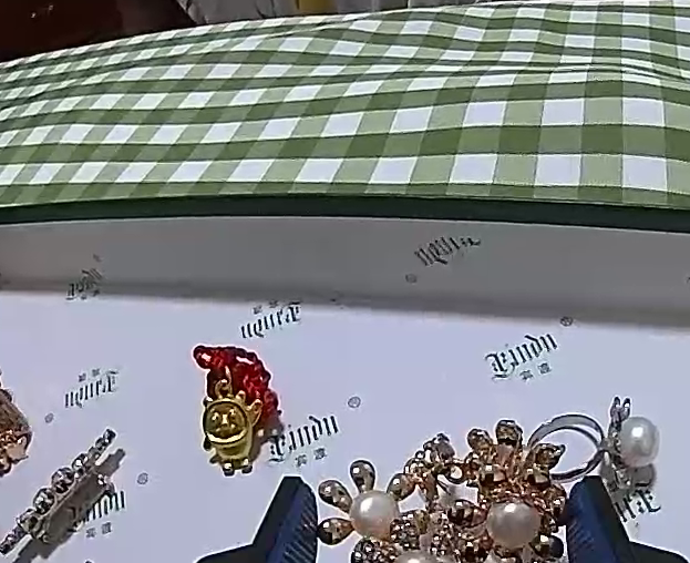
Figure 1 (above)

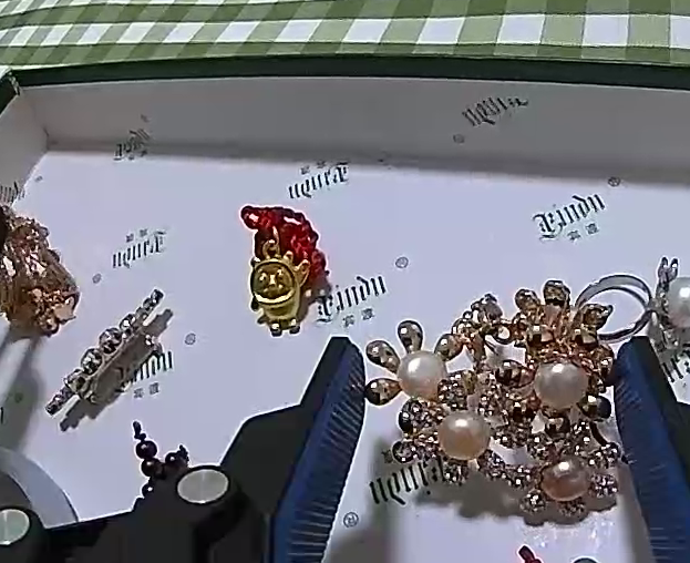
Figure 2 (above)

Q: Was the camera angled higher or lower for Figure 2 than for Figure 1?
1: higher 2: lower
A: 2
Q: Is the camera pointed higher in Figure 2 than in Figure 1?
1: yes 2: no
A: 2
